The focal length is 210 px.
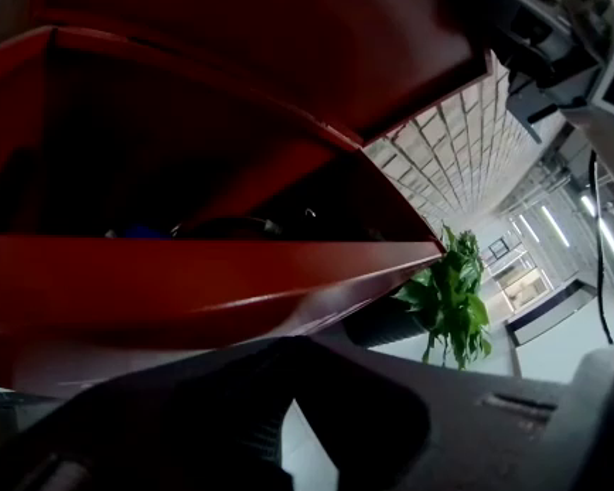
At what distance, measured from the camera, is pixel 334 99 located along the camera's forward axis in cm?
19.6

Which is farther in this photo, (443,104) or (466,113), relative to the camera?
(466,113)

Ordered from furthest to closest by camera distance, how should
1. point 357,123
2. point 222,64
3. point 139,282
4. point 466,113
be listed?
point 466,113
point 357,123
point 222,64
point 139,282

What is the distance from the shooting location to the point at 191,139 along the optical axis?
0.540 feet

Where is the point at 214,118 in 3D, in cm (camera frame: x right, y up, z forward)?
(-8.0, 11.1, 15.8)

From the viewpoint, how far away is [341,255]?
3.29 inches

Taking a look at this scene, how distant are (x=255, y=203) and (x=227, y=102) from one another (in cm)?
15.3

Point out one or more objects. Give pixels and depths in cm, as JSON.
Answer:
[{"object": "red fire extinguisher box", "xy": [128, 282], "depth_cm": 3.3}]

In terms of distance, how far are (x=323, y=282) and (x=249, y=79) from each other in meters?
0.171

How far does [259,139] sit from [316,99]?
0.070 metres

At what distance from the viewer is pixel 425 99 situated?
23.0 centimetres

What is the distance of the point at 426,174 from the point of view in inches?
24.16

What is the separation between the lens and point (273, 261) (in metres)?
0.060

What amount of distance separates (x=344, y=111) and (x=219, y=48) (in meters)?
0.148

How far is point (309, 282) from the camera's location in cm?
6.5

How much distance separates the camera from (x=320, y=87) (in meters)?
0.176

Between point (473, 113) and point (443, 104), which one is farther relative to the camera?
point (473, 113)

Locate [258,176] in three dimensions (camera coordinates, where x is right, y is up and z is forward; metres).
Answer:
(-0.059, 0.085, 0.248)
